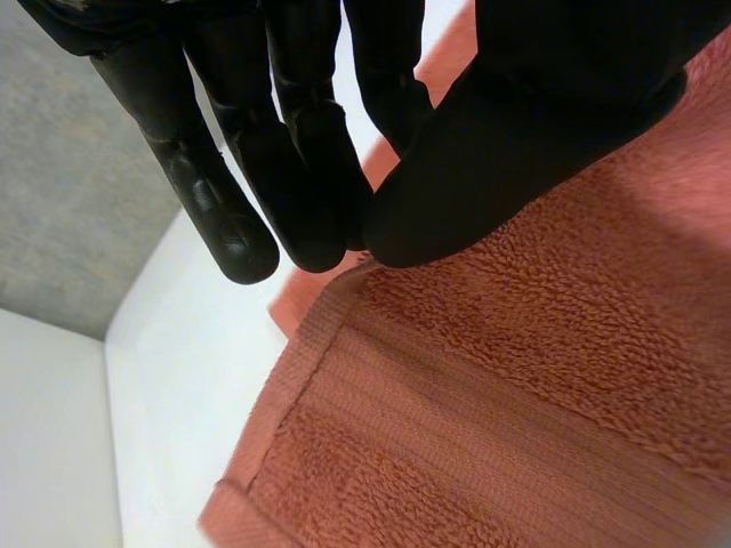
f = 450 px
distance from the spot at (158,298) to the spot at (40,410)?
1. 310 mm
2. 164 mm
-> 2
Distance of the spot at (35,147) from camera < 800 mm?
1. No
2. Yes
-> 2
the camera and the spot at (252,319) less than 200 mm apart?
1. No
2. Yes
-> 1
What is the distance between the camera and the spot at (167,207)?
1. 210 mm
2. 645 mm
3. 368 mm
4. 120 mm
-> 2
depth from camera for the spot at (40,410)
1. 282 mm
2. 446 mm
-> 2
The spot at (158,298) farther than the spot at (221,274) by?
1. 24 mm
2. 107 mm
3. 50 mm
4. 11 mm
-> 2
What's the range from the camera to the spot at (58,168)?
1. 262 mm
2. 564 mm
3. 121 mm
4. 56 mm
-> 2
